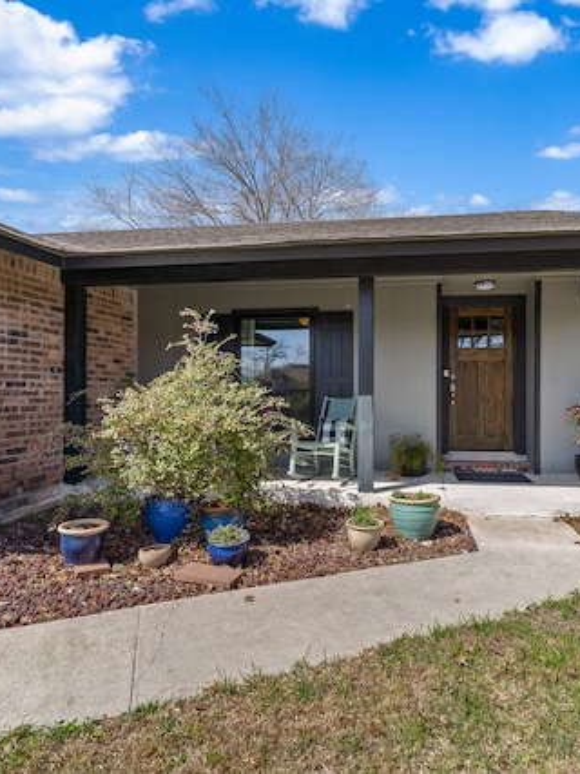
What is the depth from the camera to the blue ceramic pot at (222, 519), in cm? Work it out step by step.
Edges: (201, 528), (245, 513)
True size across the view ~ 36.1 cm
Size in pixels = sqrt((245 - 201)**2 + (528 - 513)**2) = 46 px
Focal length ~ 510 px
Depth = focal length * true size / size in pixels = 510 * 36.1 / 46 = 400.2 cm
